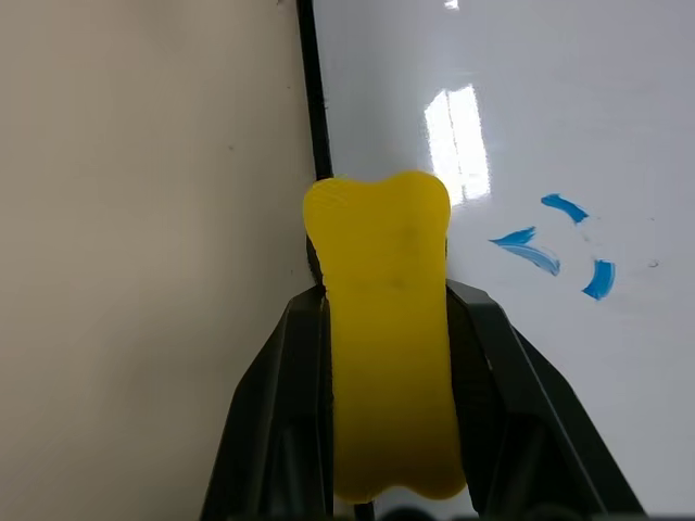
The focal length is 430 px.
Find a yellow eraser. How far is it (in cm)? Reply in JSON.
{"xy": [386, 327], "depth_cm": 8.0}
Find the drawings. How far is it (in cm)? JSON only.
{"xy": [526, 250], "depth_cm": 10.1}
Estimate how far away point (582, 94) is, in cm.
10.3
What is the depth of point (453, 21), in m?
0.11
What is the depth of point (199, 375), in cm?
9.7
